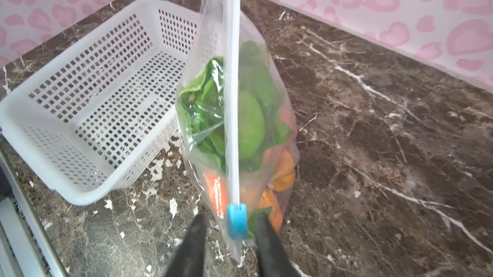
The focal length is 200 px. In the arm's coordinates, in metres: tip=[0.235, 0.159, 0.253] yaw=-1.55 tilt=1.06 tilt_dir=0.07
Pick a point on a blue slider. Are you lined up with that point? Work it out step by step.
Blue slider: at (236, 220)
Spot straight below the gripper: (228, 227)
Offset right in the image: about 0.004 m
Offset up in the image: about 0.003 m
Image right, in the arm's axes = (cos(yaw), sin(yaw)) = (cos(-1.55), sin(-1.55)) = (0.021, -1.000)
Image up, in the arm's axes = (-sin(yaw), cos(yaw)) = (1.000, 0.021)
Move = offset right * image right + offset up * image up = 0.004 * (0.021, -1.000) + 0.003 * (1.000, 0.021) = (0.003, -0.004) m
Goal = tip + move = (0.235, 0.159) + (0.003, -0.004) = (0.238, 0.155) m
Length of the move = sqrt(0.003^2 + (-0.004)^2) = 0.005 m
Lined up (within 0.02 m)? 0.005 < 0.02, so yes
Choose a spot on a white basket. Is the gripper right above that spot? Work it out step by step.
White basket: at (79, 200)
Spot straight below the gripper: (228, 227)
Offset right in the image: about -0.182 m
Offset up in the image: about 0.038 m
Image right, in the arm's axes = (cos(yaw), sin(yaw)) = (cos(-1.55), sin(-1.55)) = (0.021, -1.000)
Image up, in the arm's axes = (-sin(yaw), cos(yaw)) = (1.000, 0.021)
Move = offset right * image right + offset up * image up = -0.182 * (0.021, -1.000) + 0.038 * (1.000, 0.021) = (0.034, 0.183) m
Goal = tip + move = (0.235, 0.159) + (0.034, 0.183) = (0.269, 0.342) m
Length of the move = sqrt(0.034^2 + 0.183^2) = 0.186 m
Lined up (within 0.02 m)? 0.186 >= 0.02, so no
